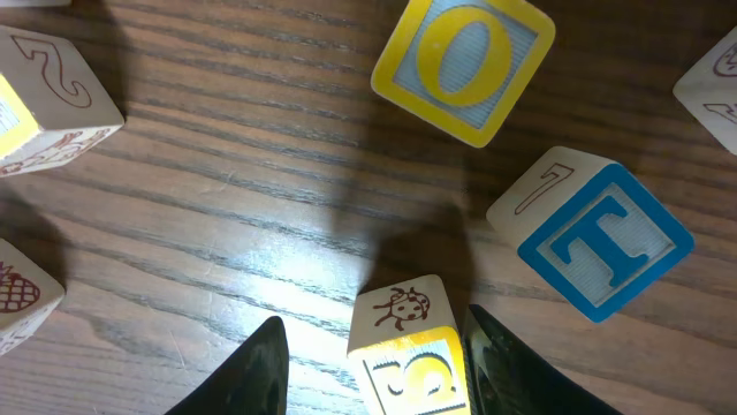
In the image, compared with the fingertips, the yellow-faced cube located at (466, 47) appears higher.
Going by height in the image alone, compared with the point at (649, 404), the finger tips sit higher.
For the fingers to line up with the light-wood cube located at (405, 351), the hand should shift 0.4 inches to the right.
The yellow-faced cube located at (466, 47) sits 2.9 inches from the gripper's fingertips.
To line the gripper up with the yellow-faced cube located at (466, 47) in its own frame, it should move 0.8 inches to the right and 2.7 inches up.
